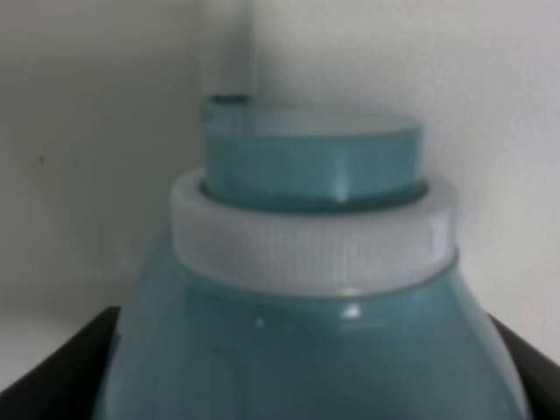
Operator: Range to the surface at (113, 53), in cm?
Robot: 11.6 centimeters
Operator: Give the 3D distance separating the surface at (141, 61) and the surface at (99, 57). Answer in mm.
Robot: 9 millimeters
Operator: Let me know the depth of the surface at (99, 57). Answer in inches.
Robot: 4.6 inches
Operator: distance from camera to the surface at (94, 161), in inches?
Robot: 4.8 inches
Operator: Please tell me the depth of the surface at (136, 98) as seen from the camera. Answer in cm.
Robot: 11.8 centimeters
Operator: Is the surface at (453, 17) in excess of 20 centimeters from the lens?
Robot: no
